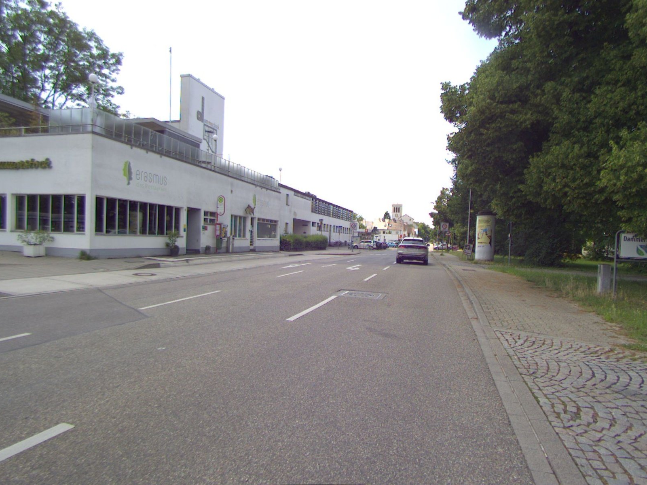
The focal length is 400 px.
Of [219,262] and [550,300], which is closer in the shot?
[550,300]

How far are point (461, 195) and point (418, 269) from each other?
75.9 ft

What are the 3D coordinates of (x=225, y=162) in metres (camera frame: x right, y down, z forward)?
(-6.59, -5.13, 26.72)

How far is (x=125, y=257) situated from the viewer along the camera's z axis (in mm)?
16597

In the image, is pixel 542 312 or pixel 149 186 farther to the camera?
pixel 149 186

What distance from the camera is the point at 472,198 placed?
118 feet

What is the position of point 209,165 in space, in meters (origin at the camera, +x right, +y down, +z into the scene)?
(-7.21, -4.69, 25.13)

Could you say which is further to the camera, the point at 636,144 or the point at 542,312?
the point at 636,144

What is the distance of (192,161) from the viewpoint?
22.9 metres

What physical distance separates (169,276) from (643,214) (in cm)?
1320

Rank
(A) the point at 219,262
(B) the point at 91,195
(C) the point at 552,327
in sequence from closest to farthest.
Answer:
(C) the point at 552,327 → (B) the point at 91,195 → (A) the point at 219,262

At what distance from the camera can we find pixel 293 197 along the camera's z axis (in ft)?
176

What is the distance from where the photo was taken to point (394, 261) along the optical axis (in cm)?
2257

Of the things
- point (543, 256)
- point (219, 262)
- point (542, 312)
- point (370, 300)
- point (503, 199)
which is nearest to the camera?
point (542, 312)

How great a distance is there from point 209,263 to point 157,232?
4162 mm

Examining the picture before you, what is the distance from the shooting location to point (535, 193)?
1244 cm

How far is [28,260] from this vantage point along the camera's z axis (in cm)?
1444

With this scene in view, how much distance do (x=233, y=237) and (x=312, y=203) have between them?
117 feet

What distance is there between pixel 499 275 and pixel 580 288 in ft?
14.4

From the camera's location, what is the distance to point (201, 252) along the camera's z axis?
71.5ft

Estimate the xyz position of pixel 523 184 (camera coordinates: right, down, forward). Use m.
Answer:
(6.28, -1.76, 12.55)

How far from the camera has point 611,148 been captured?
8640 millimetres

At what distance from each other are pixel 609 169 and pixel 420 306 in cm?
533
